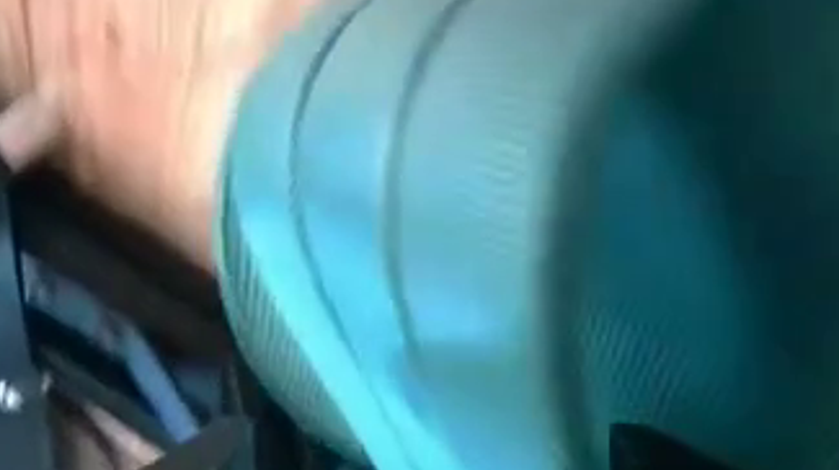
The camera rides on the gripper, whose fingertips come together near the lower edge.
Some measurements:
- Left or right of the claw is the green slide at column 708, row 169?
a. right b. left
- a
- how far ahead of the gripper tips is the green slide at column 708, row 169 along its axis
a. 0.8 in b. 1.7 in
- a
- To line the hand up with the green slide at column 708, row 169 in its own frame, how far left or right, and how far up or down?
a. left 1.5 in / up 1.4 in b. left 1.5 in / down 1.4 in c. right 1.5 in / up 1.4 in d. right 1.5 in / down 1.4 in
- c
